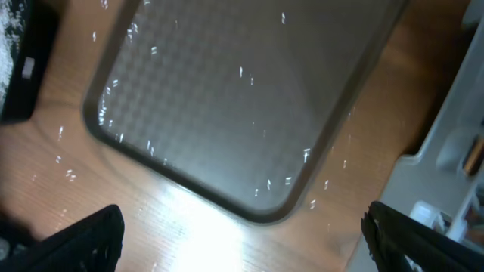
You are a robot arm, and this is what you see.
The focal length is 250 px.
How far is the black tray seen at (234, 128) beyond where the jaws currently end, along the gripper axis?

20.2cm

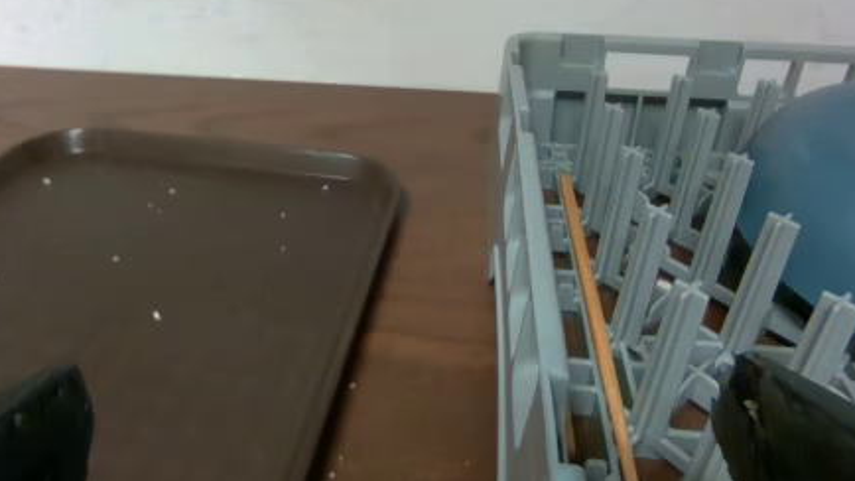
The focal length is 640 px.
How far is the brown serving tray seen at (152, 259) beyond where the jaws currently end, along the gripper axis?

26.0cm

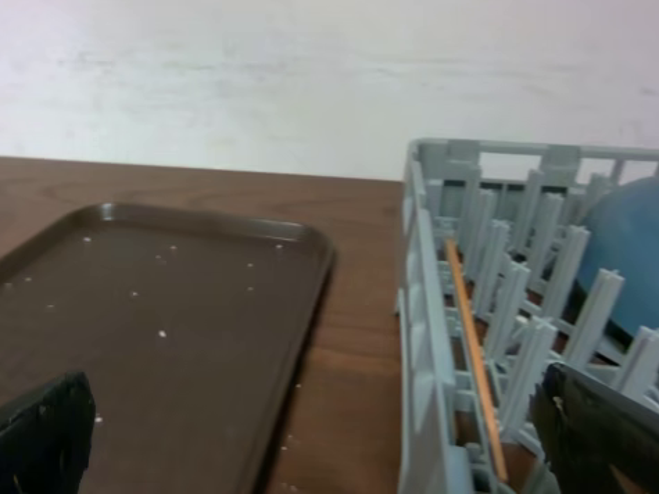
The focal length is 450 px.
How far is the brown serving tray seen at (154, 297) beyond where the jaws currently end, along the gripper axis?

26.2cm

